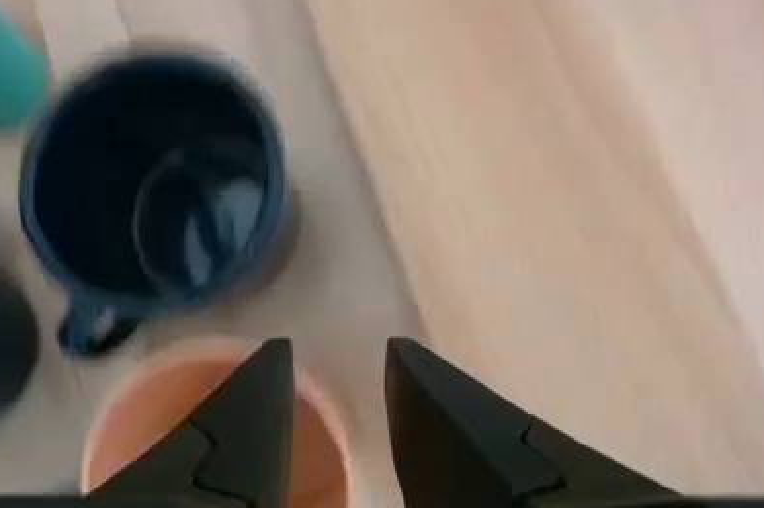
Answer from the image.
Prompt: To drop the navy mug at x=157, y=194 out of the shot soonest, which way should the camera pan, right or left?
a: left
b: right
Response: b: right

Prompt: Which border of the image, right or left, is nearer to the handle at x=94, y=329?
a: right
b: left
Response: b: left

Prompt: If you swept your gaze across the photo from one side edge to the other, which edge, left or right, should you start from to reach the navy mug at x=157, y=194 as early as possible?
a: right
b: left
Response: b: left

